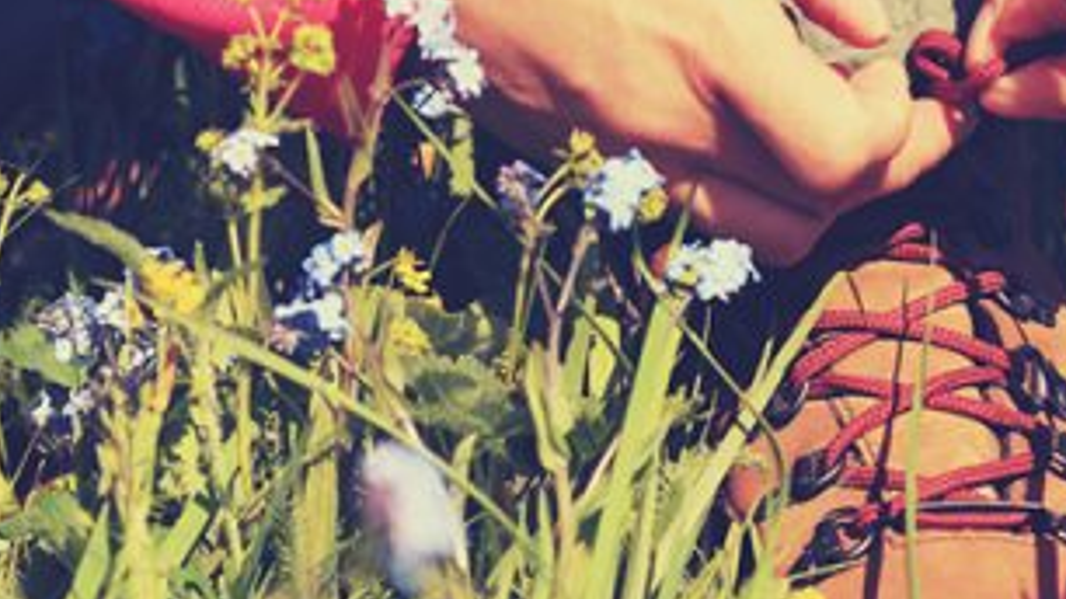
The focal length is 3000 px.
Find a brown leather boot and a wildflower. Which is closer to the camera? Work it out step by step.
Brown leather boot: at (980, 503), depth ≈ 74.2 cm
Wildflower: at (409, 517), depth ≈ 61.3 cm
Compare the depths: 61.3 < 74.2
Answer: wildflower
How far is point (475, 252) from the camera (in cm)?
79.9
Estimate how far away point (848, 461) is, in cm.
76.2
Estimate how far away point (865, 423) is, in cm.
76.2
